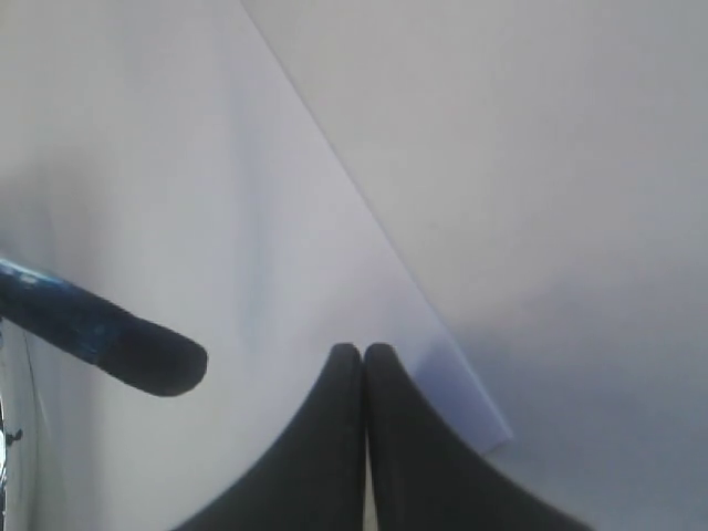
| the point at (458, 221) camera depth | 4.6 inches. |
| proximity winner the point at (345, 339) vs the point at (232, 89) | The point at (345, 339). |
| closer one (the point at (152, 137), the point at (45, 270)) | The point at (152, 137). |
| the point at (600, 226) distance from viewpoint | 3.9 inches. |
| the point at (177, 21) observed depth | 7.5 inches. |
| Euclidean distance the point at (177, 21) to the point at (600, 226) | 6.2 inches. |
